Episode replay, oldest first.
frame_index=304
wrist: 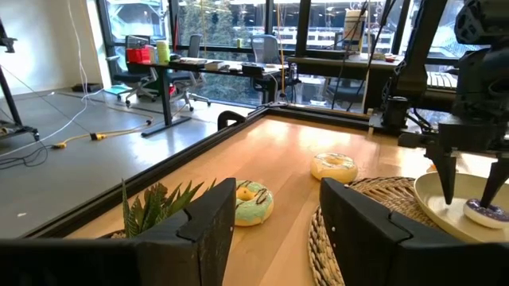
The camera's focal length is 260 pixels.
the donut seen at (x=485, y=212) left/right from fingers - 28.8 cm right.
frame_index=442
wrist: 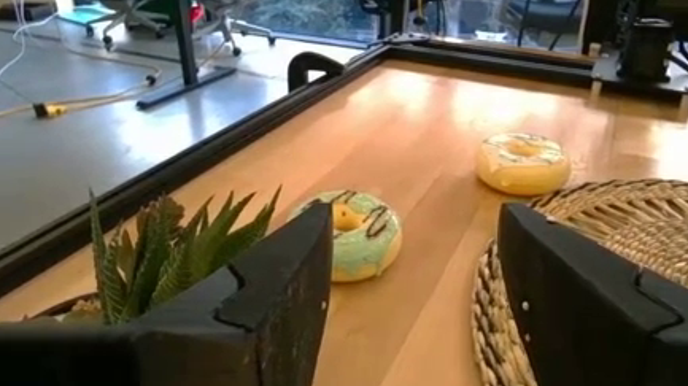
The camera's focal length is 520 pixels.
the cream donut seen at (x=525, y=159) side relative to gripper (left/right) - Right.
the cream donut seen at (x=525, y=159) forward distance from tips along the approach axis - 31.4 cm.
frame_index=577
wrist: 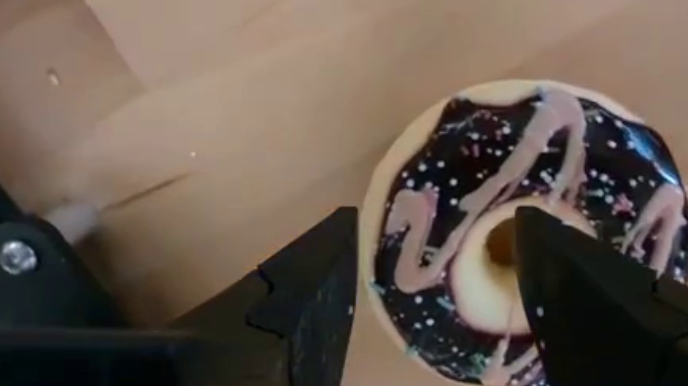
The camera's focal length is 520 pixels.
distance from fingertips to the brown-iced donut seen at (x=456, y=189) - 1.3 cm.
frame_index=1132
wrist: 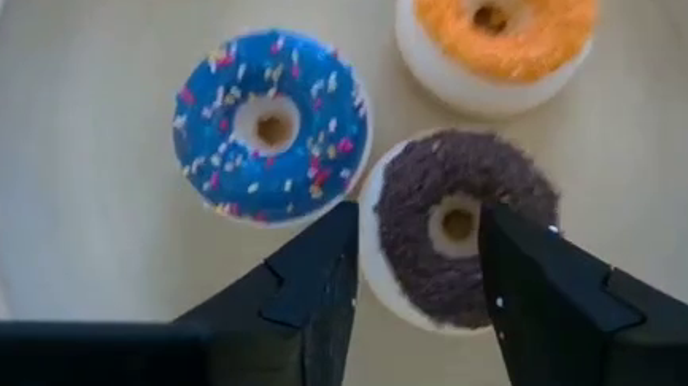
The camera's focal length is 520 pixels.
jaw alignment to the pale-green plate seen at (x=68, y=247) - 8.4 cm left / 1.1 cm down.
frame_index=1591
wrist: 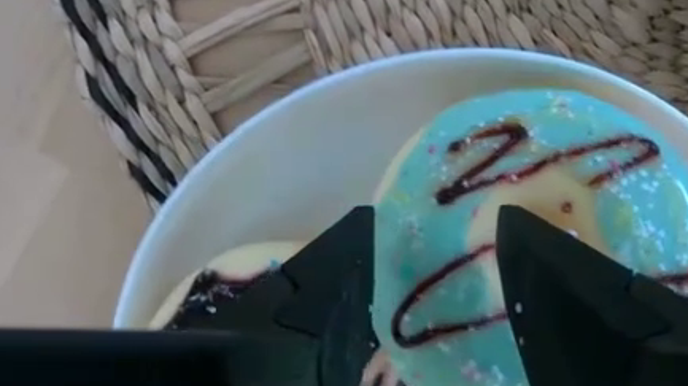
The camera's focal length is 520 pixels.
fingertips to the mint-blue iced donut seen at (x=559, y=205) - 3.2 cm right / 0.2 cm up / 0.7 cm forward.
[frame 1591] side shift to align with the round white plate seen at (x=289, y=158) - 3.3 cm left.
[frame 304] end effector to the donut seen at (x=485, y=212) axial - 18.8 cm.
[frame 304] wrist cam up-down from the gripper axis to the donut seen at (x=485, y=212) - 13.9 cm down.
